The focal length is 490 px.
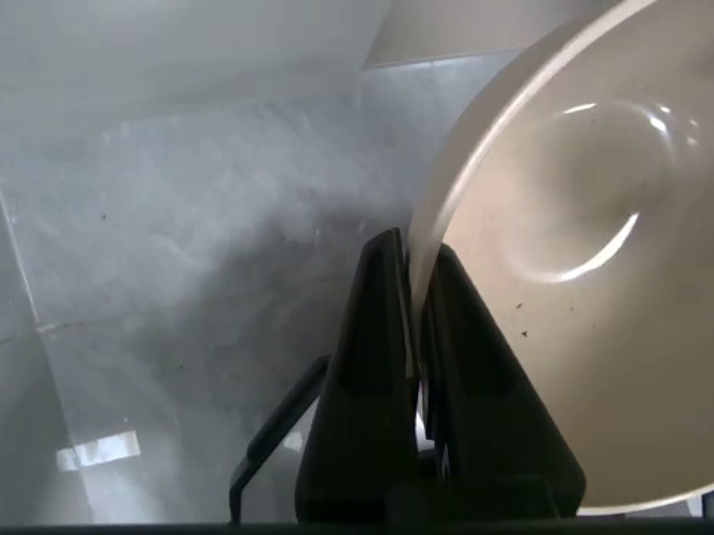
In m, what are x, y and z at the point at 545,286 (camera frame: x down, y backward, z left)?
(0.006, -0.144, -0.056)

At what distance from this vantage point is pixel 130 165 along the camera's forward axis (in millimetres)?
621

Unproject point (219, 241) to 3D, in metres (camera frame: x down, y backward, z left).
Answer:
(-0.034, -0.650, 0.182)

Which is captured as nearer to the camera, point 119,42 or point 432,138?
point 119,42

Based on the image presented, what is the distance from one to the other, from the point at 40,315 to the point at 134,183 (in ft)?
0.704

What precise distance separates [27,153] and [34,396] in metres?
0.302

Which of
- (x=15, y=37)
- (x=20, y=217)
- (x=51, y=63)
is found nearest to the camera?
(x=15, y=37)

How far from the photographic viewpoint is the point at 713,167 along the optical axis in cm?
13.3

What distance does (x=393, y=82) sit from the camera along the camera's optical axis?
638 mm

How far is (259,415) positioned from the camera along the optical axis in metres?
0.694

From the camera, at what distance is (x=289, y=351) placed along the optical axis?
688 mm

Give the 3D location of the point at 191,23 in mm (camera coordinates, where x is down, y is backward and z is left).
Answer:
(-126, -252, 85)

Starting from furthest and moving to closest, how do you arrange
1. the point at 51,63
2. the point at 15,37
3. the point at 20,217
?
1. the point at 20,217
2. the point at 51,63
3. the point at 15,37

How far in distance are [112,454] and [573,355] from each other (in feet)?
2.351

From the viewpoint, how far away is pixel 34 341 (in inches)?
25.00

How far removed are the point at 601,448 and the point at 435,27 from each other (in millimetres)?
478

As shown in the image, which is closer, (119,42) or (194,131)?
(119,42)

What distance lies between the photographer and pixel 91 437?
67.4 centimetres

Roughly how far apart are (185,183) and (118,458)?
39.9 centimetres

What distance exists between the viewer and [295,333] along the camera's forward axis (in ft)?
2.247

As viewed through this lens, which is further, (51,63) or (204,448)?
(204,448)

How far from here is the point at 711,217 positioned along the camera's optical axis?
0.451 feet

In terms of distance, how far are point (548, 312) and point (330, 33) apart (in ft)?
0.806
